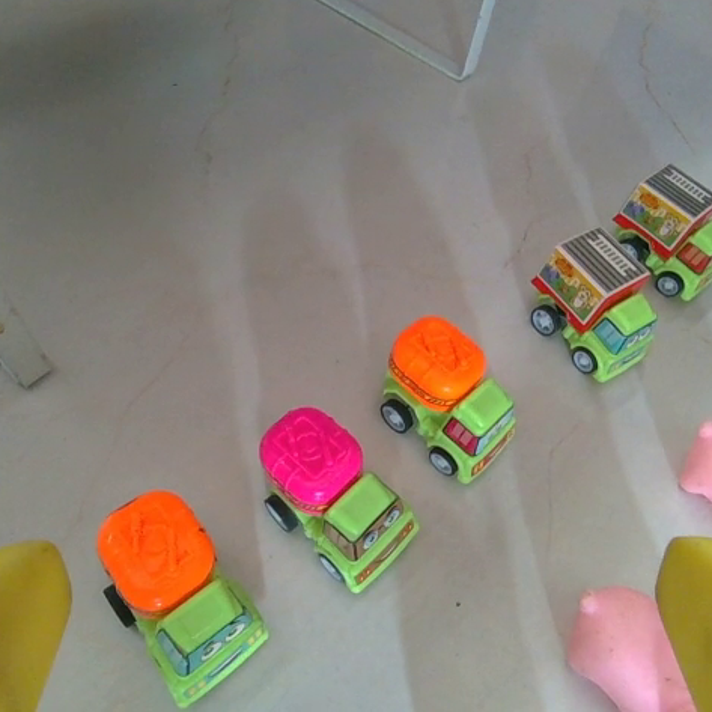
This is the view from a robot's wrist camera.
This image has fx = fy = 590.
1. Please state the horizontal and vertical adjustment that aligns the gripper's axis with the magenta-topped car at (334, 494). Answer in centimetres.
left: 0.7 cm, down: 3.8 cm
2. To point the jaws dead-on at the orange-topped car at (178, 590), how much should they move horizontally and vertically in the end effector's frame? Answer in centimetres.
left: 4.5 cm, down: 4.6 cm
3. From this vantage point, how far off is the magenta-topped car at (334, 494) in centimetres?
16.9 cm
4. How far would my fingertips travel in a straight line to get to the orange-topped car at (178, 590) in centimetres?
7.4 cm
